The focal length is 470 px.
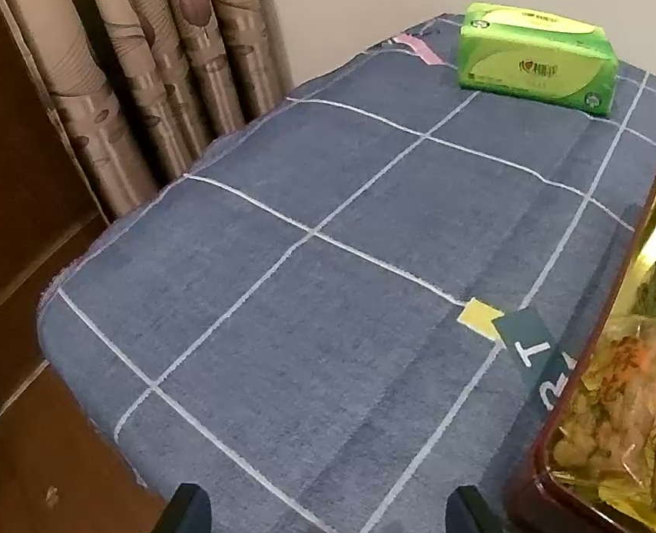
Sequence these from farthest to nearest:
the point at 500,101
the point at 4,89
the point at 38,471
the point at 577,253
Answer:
the point at 38,471 → the point at 4,89 → the point at 500,101 → the point at 577,253

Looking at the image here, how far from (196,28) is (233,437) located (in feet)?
2.276

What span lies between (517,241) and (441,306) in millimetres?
66

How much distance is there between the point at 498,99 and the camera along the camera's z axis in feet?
1.203

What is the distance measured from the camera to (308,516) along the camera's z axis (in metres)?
0.168

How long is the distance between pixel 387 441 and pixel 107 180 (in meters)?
0.666

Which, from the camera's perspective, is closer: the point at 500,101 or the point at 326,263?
the point at 326,263

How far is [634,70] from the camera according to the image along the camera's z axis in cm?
41.5

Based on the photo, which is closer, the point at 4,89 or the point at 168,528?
the point at 168,528

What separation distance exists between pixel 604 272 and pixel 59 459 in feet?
2.965

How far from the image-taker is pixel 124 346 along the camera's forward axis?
23.9 cm

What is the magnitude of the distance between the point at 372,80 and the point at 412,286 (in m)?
0.244

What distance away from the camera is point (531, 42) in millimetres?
326

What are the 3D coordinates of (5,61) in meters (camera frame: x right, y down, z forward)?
(-0.510, -0.366, 0.588)

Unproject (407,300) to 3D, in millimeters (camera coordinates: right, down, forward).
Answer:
(40, 17, 236)

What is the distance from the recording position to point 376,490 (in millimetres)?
172

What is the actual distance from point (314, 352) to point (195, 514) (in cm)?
13.5

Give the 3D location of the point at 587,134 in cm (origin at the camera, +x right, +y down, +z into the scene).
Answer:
(20.1, -11.5, 32.6)

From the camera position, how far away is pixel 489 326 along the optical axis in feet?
0.714

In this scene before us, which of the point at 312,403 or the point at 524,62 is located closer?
the point at 312,403

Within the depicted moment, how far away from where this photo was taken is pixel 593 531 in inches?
4.54

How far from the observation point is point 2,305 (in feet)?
2.512

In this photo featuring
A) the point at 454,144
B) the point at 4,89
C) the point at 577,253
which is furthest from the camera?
the point at 4,89
